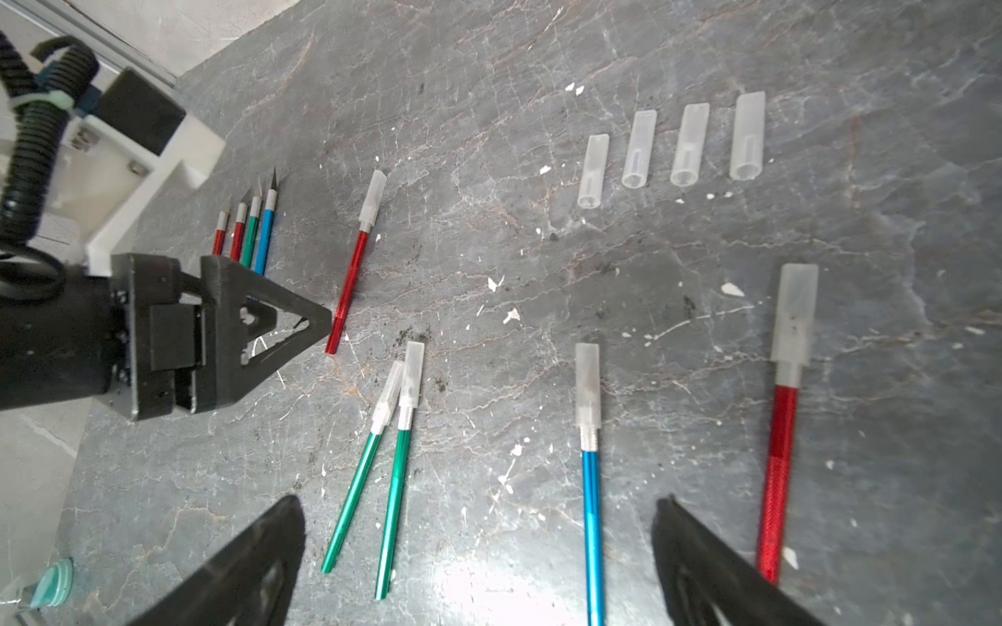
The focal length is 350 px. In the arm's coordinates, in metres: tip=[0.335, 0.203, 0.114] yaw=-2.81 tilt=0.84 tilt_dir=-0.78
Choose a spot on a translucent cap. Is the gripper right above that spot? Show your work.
Translucent cap: at (589, 192)
Spot straight below the gripper: (571, 467)
Offset right in the picture: about 0.022 m
Offset up in the picture: about 0.138 m
Picture right, in the arm's axes = (cos(yaw), sin(yaw)) = (cos(-2.81), sin(-2.81)) = (-0.946, -0.326)
Picture up, in the arm's axes = (-sin(yaw), cos(yaw)) = (0.326, -0.946)
Move = offset right * picture right + offset up * picture up = 0.022 * (-0.946, -0.326) + 0.138 * (0.326, -0.946) = (0.024, -0.138) m
Target = tip + move = (0.335, 0.203) + (0.024, -0.138) = (0.359, 0.065) m
Distance to move = sqrt(0.024^2 + (-0.138)^2) = 0.140 m
Lined up (within 0.02 m)? 0.140 >= 0.02, so no
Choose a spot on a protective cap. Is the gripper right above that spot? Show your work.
Protective cap: at (384, 409)
Spot straight below the gripper: (571, 467)
Offset right in the picture: about -0.119 m
Offset up in the picture: about 0.027 m
Picture right, in the arm's axes = (cos(yaw), sin(yaw)) = (cos(-2.81), sin(-2.81)) = (-0.946, -0.326)
Picture up, in the arm's axes = (-sin(yaw), cos(yaw)) = (0.326, -0.946)
Move = offset right * picture right + offset up * picture up = -0.119 * (-0.946, -0.326) + 0.027 * (0.326, -0.946) = (0.121, 0.013) m
Target = tip + move = (0.335, 0.203) + (0.121, 0.013) = (0.456, 0.216) m
Distance to move = sqrt(0.121^2 + 0.013^2) = 0.122 m
Lined up (within 0.02 m)? 0.122 >= 0.02, so no
